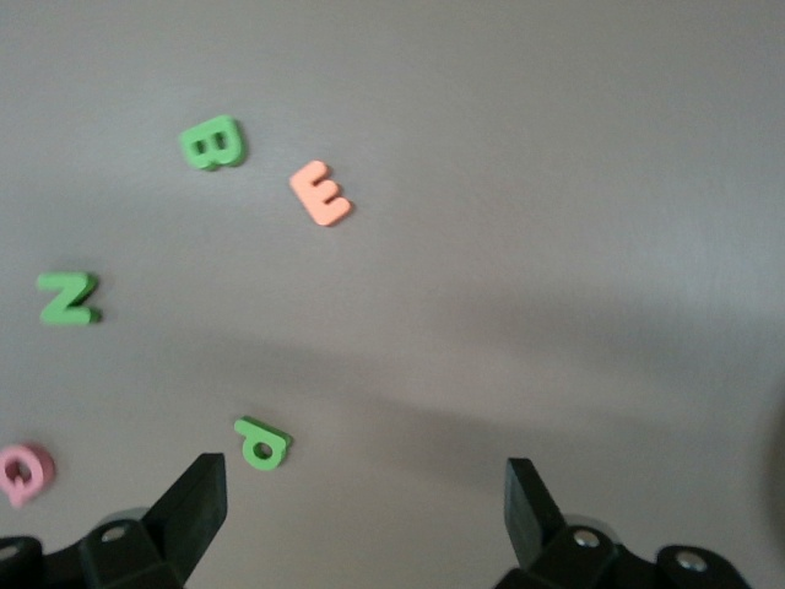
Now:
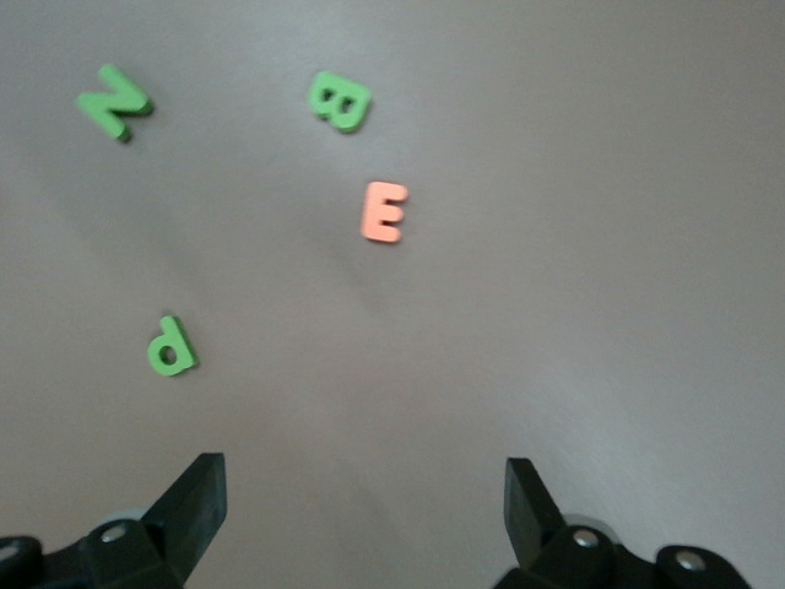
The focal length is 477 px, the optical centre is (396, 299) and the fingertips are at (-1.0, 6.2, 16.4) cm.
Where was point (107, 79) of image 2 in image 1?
[47, 285]
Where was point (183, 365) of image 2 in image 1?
[280, 449]
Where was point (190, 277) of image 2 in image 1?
[228, 376]
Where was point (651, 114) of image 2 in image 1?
out of view
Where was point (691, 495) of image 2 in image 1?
out of view
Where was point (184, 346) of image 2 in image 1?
[269, 434]
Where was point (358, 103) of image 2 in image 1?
[228, 132]
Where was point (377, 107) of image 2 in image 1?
[244, 121]
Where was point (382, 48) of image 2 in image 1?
[210, 73]
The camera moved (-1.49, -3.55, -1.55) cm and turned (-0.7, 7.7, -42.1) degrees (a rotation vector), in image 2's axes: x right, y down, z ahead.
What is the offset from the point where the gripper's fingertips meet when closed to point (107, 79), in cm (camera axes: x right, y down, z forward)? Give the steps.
Same point in image 1: (47, 285)
Lens distortion: small
Without the rotation = (47, 285) rotated by (0.7, -7.7, 42.1) degrees = (59, -2)
Disparity in y = -2 − 79 = -81 px
Pixels from centre = -2 − 299 = -301 px
Depth = (focal length × move down − pixels from centre × move ahead) / disparity = (477 × (-3.55) − (-301) × (-1.55)) / (-81) = (-1693.35 − 466.55) / (-81) = -2159.9 / (-81) = 26.7 cm
Right of the camera ≈ -16.4 cm
Down from the camera ≈ -12.5 cm
Offset = (right, down, depth) − fingertips = (-16.4, -12.5, 26.7) − (-1.0, 6.2, 16.4) = (-15.4, -18.7, 10.3) cm
Would the fingertips close on that exact spot? no
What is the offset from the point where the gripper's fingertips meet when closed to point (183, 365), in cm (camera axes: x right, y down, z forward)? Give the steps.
Same point in image 1: (280, 449)
Lens distortion: small
Without the rotation = (280, 449) rotated by (0.7, -7.7, 42.1) degrees = (141, 305)
Disparity in y = 305 − 365 = -60 px
Pixels from centre = 305 − 299 = 6 px
Depth = (focal length × move down − pixels from centre × move ahead) / disparity = (477 × (-3.55) − 6 × (-1.55)) / (-60) = (-1693.35 − (-9.3)) / (-60) = -1684.05 / (-60) = 28.1 cm
Right of the camera = (x − centre x) × depth / focal length = (183 − 396) × 28.1 / 477 = -12.5 cm
Down from the camera = (y − centre y) × depth / focal length = (365 − 299) × 28.1 / 477 = 3.9 cm
Offset = (right, down, depth) − fingertips = (-12.5, 3.9, 28.1) − (-1.0, 6.2, 16.4) = (-11.5, -2.3, 11.7) cm
Would the fingertips close on that exact spot? no
